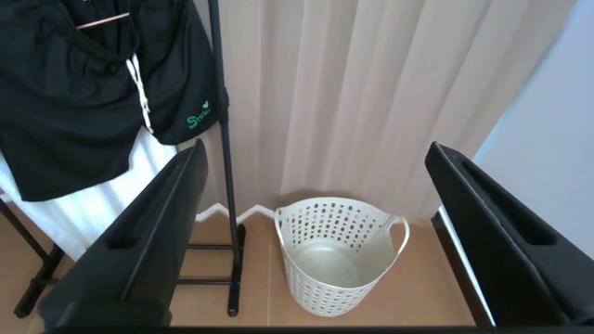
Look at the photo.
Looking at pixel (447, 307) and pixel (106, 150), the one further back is pixel (447, 307).
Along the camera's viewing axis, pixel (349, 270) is 1.267m out.
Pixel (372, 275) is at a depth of 1.113m.
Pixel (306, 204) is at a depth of 1.151m.
